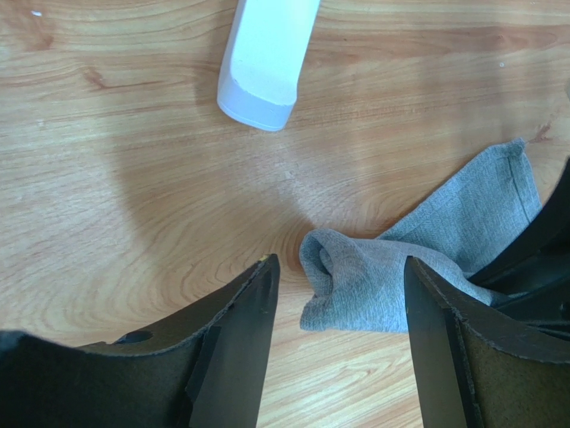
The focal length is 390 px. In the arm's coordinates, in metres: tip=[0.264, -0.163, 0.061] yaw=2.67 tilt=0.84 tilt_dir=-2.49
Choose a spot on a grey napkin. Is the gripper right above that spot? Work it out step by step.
Grey napkin: pixel (476, 213)
Where the gripper would land: (300, 243)
Offset right in the picture ≈ 0.120 m
Offset up in the picture ≈ 0.009 m
Picture right, in the arm's axes = (cos(yaw), sin(yaw)) = (cos(2.67), sin(2.67)) = (-0.891, 0.454)
Picture up, in the arm's axes = (-sin(yaw), cos(yaw)) = (-0.454, -0.891)
Move = offset right × picture right + offset up × picture up = 0.120 × (-0.891, 0.454) + 0.009 × (-0.454, -0.891) = (-0.111, 0.046) m
Goal = tip + move = (0.264, -0.163) + (-0.111, 0.046) = (0.153, -0.117) m
Distance to move = √((-0.111)² + 0.046²) = 0.120 m
Lined up (within 0.02 m)? 0.120 ≥ 0.02, so no
